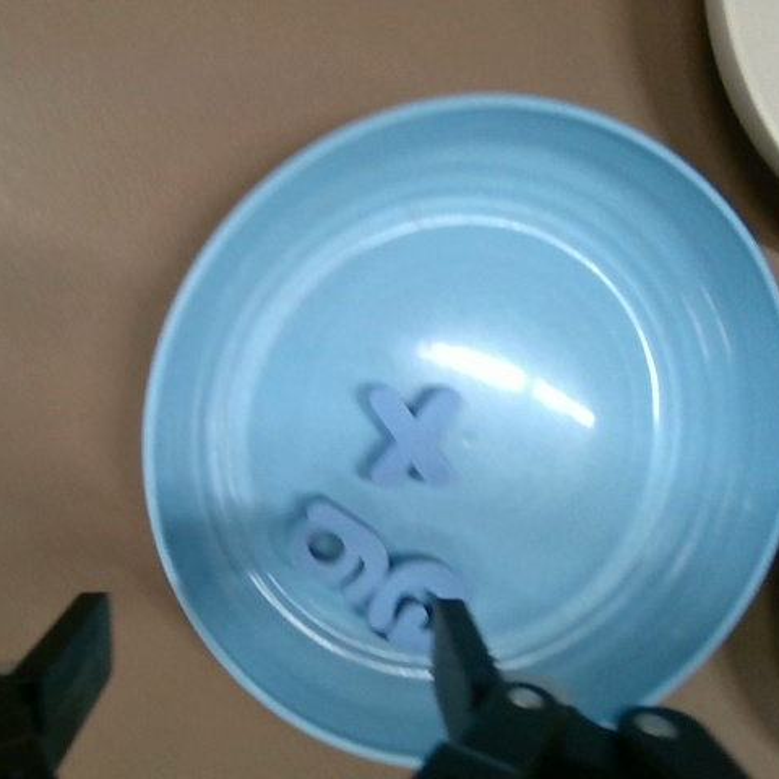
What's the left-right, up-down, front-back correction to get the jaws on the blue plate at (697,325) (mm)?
right 132; up 81; forward 40
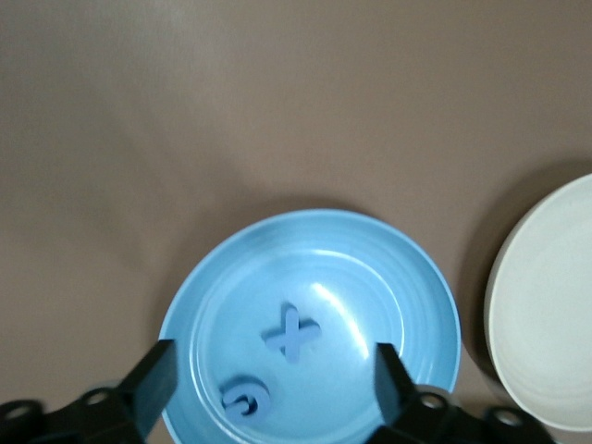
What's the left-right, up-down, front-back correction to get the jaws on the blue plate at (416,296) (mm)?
right 91; up 7; forward 81
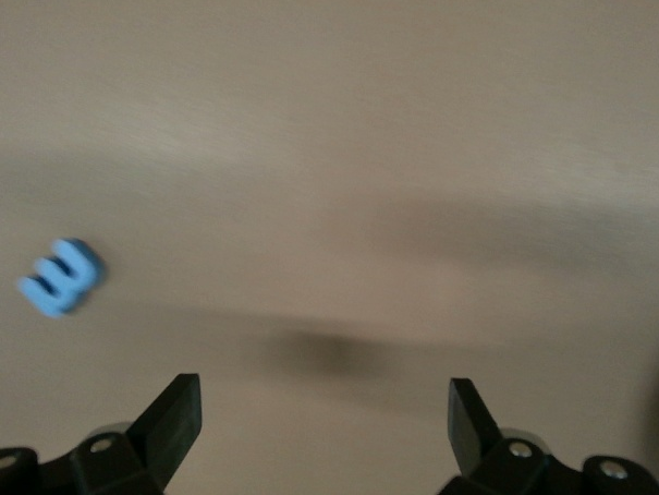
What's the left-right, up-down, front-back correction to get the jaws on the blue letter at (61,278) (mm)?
left 133; up 38; forward 45
